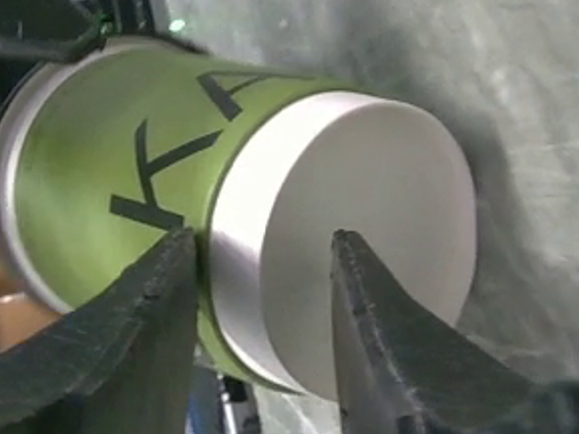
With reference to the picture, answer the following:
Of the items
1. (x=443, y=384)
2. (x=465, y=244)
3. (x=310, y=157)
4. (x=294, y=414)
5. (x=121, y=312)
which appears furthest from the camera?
(x=294, y=414)

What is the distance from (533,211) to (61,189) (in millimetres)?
105

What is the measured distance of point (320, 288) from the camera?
0.15 meters

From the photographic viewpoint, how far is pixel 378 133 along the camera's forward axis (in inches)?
5.97

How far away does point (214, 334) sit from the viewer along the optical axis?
0.512 feet

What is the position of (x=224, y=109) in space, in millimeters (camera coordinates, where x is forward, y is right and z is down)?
(159, -13, -22)

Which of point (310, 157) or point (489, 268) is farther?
point (489, 268)

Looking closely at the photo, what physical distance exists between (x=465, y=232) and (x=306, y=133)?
0.05 metres

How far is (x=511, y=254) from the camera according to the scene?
0.17 metres

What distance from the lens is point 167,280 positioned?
0.12 meters

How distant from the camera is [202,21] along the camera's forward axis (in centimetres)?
32.8

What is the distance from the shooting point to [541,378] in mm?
163

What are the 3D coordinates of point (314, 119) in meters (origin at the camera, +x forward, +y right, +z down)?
(0.148, 0.005, -0.018)

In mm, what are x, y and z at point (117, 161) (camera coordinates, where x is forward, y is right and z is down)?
(170, -37, -12)

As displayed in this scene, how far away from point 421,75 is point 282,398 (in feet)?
0.54

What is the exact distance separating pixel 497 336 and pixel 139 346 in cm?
10.3

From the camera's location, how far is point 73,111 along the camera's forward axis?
0.612 feet

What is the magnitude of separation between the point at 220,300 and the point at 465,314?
2.52 inches

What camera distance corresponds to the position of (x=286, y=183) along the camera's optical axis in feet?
0.46

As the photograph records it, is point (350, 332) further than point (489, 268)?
No

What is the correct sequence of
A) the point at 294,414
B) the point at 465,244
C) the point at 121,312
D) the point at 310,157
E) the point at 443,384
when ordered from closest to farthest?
the point at 443,384 → the point at 121,312 → the point at 310,157 → the point at 465,244 → the point at 294,414

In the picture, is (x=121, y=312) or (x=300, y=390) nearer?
(x=121, y=312)

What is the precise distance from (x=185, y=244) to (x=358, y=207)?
36mm
